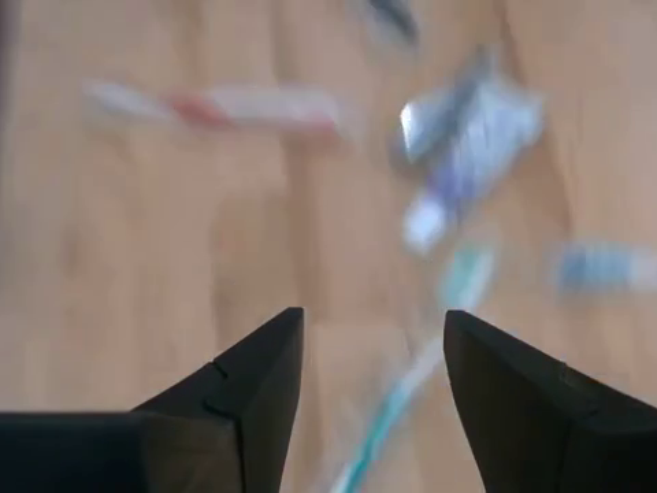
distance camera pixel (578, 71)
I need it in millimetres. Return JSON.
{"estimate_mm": 231}
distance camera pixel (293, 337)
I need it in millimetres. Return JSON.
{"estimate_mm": 89}
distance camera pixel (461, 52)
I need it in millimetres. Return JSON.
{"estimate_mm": 246}
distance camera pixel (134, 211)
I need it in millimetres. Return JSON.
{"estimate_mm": 258}
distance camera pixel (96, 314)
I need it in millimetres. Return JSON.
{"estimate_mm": 246}
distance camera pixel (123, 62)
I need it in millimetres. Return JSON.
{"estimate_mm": 290}
